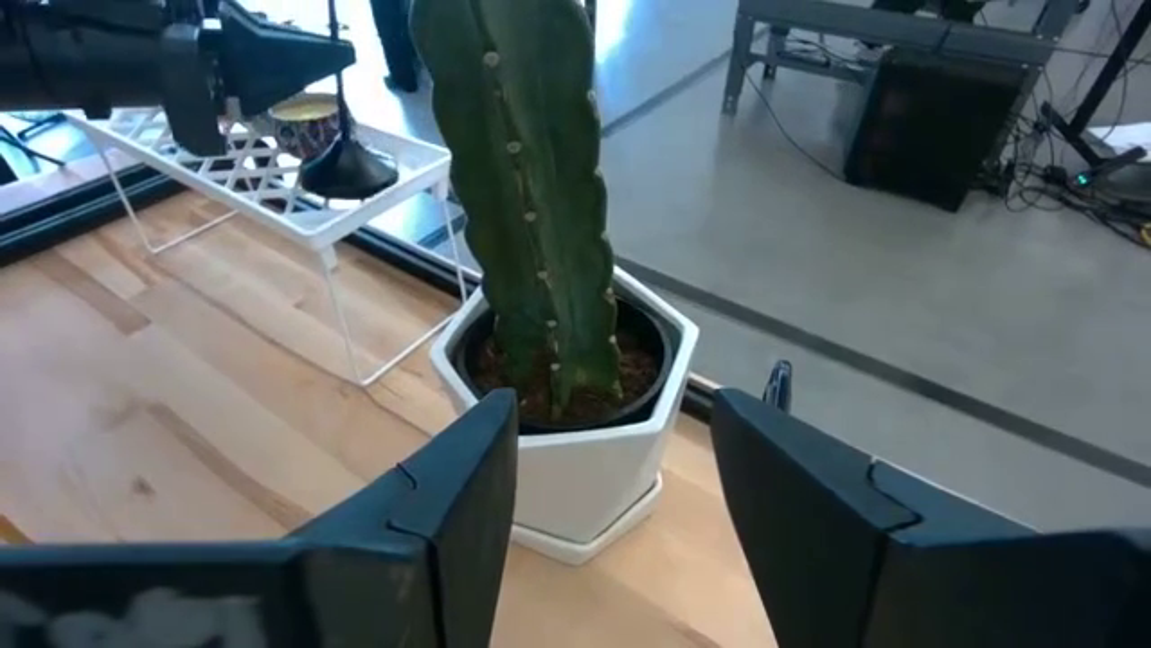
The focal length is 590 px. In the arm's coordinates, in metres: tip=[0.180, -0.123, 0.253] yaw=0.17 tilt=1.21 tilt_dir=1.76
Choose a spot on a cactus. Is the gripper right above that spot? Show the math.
Cactus: pixel (506, 47)
Spot straight below the gripper: below the picture
Error right in the picture ≈ -0.033 m
Error up in the picture ≈ 0.143 m
Picture right, in the arm's axes = (cos(yaw), sin(yaw)) = (cos(0.17), sin(0.17)) = (0.986, 0.169)
Picture up, in the arm's axes = (-sin(yaw), cos(yaw)) = (-0.169, 0.986)
Move = error right × picture right + error up × picture up = -0.033 × (0.986, 0.169) + 0.143 × (-0.169, 0.986) = (-0.057, 0.135) m
New position = tip + move = (0.180, -0.123) + (-0.057, 0.135) = (0.123, 0.012) m
Distance to move = √((-0.057)² + 0.135²) = 0.147 m
Lined up (within 0.02 m)? 0.147 ≥ 0.02, so no
